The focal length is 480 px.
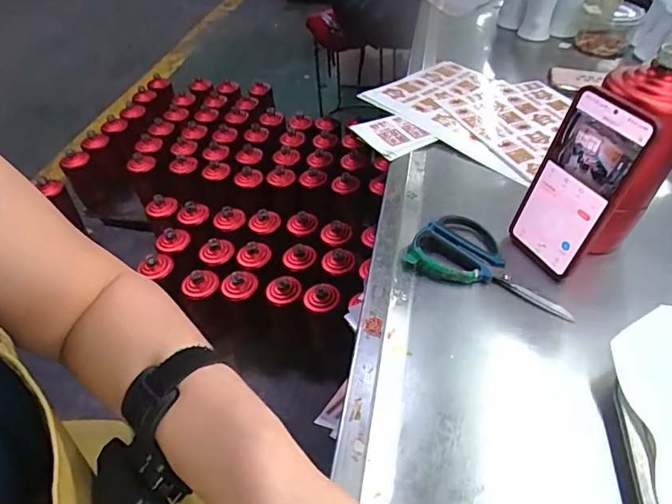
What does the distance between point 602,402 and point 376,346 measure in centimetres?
18.9

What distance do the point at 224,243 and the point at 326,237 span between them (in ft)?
0.770

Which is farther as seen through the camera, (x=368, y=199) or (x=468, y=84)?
(x=368, y=199)

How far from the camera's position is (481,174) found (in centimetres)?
61.4

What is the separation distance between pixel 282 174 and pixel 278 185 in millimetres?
33

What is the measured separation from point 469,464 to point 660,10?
95.1cm

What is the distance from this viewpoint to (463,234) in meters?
0.504

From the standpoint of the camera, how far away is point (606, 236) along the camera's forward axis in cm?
47.2

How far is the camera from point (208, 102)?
1594 mm

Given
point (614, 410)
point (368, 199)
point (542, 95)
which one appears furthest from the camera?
point (368, 199)

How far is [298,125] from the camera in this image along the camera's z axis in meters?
1.452

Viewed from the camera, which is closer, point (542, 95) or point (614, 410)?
point (614, 410)

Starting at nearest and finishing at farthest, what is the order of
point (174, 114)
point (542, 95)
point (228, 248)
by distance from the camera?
point (542, 95)
point (228, 248)
point (174, 114)

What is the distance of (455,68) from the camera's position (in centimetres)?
77.1

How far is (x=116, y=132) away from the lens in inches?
59.95

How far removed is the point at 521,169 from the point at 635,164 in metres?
0.212

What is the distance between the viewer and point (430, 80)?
0.755m

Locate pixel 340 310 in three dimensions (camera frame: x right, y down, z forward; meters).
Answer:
(0.008, 0.119, 0.977)

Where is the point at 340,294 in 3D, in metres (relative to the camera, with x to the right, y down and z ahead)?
(0.009, 0.088, 0.997)

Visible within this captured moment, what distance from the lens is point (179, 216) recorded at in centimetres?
120.8

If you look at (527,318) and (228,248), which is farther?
(228,248)

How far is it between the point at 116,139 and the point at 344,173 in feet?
2.481

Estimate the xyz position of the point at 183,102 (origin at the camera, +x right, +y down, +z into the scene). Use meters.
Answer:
(-0.499, -0.491, 1.603)
